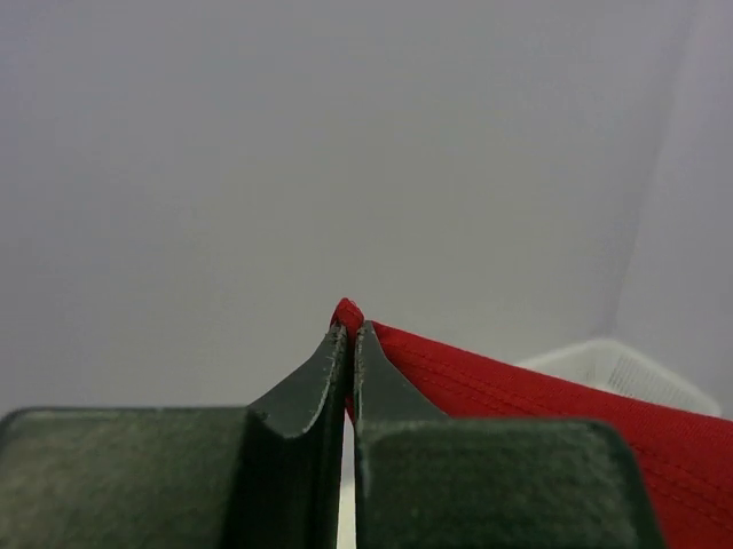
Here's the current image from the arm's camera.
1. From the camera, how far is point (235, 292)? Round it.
0.57 m
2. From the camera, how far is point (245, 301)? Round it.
0.58 m
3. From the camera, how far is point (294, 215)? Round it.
0.57 m
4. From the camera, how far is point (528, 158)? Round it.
0.72 m
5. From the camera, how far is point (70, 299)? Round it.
0.48 m
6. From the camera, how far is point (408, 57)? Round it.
0.56 m
